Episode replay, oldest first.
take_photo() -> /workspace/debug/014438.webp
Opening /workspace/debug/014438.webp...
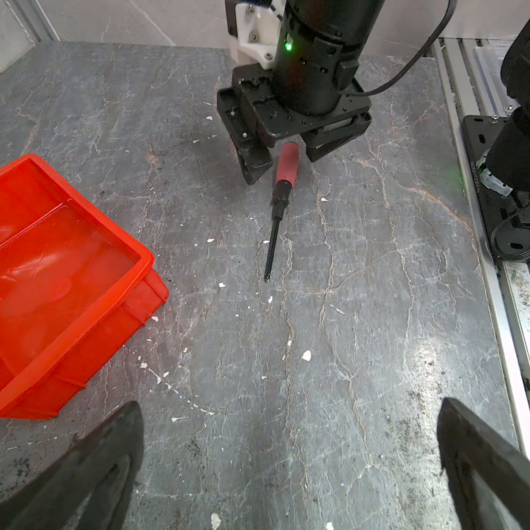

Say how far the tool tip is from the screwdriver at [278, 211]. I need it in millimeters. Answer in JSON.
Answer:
{"result_mm": 224}
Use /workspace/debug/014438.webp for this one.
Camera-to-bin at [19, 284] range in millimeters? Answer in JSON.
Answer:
{"result_mm": 283}
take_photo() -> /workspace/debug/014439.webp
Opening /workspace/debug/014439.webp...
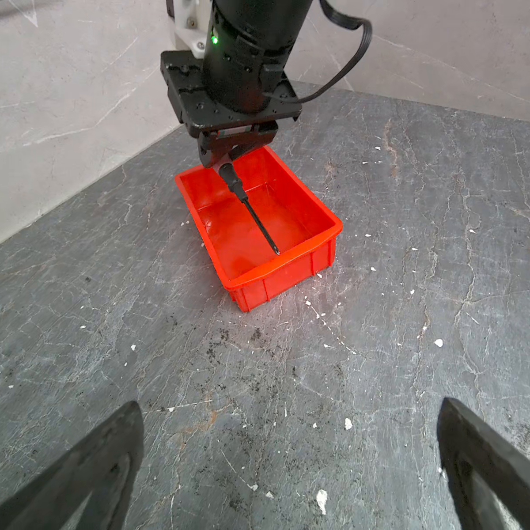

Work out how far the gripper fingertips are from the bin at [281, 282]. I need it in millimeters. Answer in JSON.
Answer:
{"result_mm": 225}
